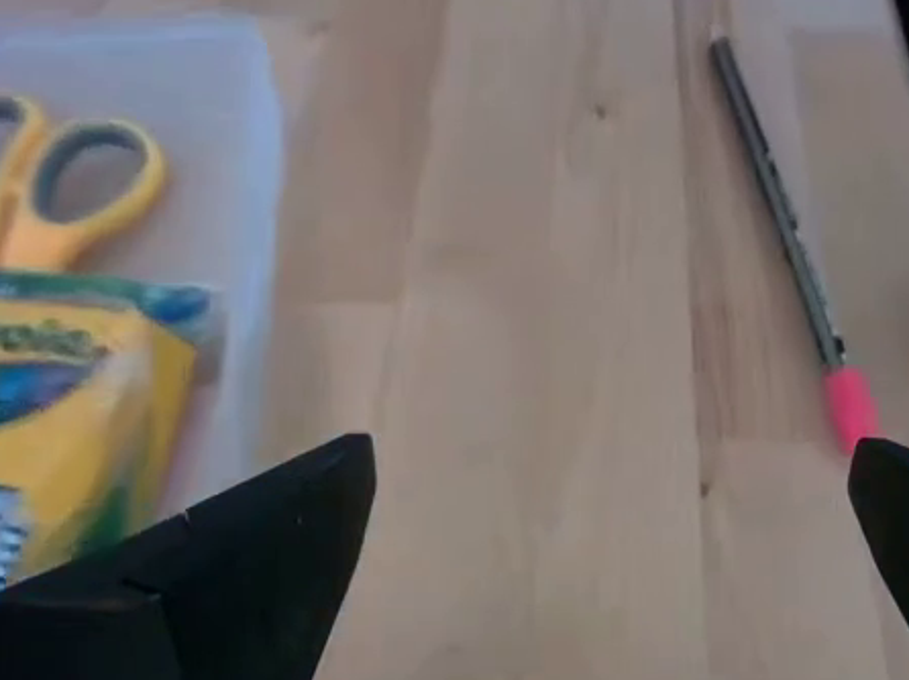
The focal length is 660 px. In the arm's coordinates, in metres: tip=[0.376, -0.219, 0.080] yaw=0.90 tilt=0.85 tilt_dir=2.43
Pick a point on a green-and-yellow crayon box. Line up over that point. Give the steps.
Green-and-yellow crayon box: at (5, 416)
Going straight down, the gripper lands at: (572, 574)
Offset right in the image ≈ -0.134 m
Offset up in the image ≈ 0.025 m
Image right, in the arm's axes = (cos(yaw), sin(yaw)) = (cos(0.90), sin(0.90)) = (0.622, 0.783)
Image up, in the arm's axes = (-sin(yaw), cos(yaw)) = (-0.783, 0.622)
Move = offset right × image right + offset up × image up = -0.134 × (0.622, 0.783) + 0.025 × (-0.783, 0.622) = (-0.103, -0.089) m
Target = tip + move = (0.376, -0.219) + (-0.103, -0.089) = (0.273, -0.308) m
Distance to move = √((-0.103)² + (-0.089)²) = 0.136 m
Lined up before moving (within 0.02 m)? 0.136 ≥ 0.02, so no
